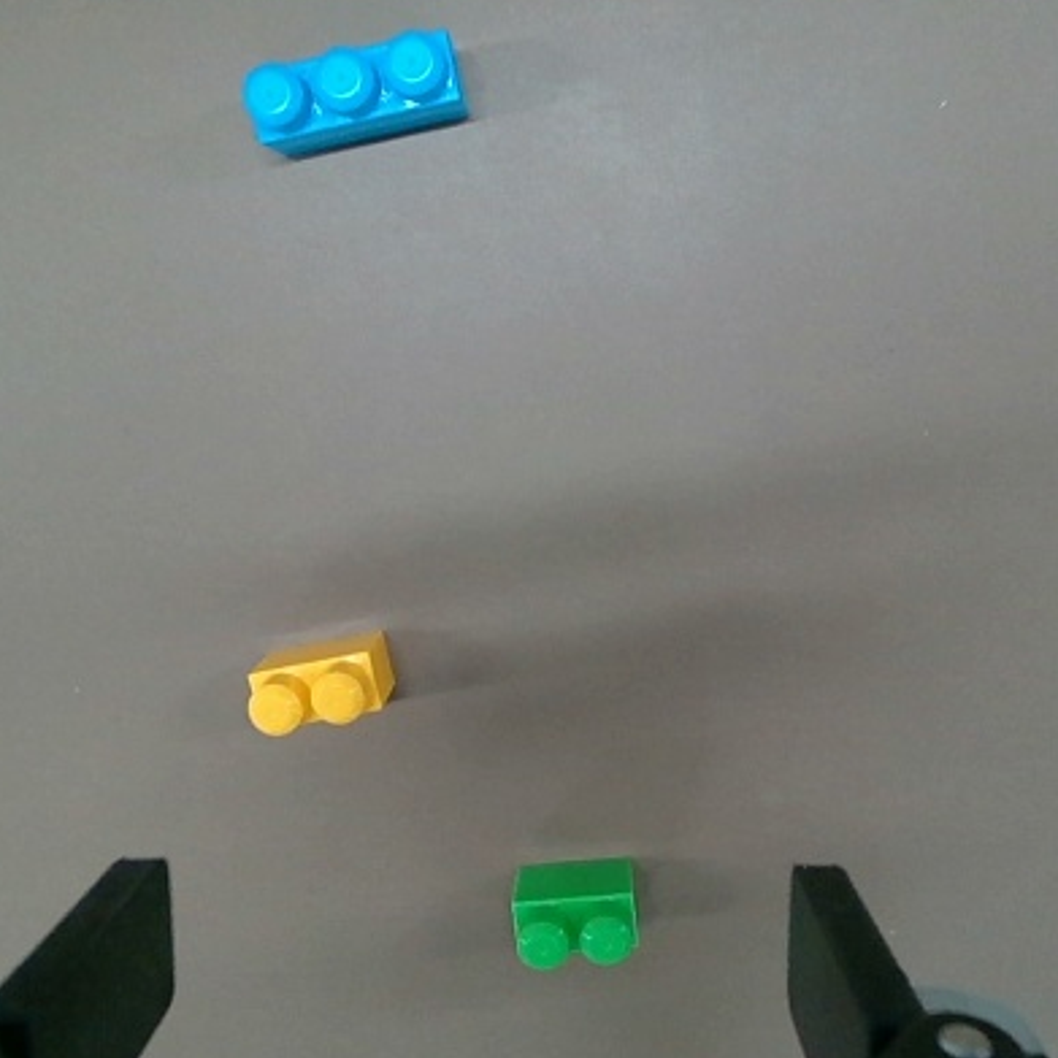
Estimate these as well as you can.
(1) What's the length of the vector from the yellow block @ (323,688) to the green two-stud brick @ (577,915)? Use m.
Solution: Around 0.175 m, point to point.
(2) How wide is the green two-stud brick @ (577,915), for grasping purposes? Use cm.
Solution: Something like 6.3 cm.
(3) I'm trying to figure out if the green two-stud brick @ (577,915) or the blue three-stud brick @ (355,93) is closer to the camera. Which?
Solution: I'd say the blue three-stud brick.
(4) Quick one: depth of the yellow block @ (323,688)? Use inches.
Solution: Maybe 19.7 in.
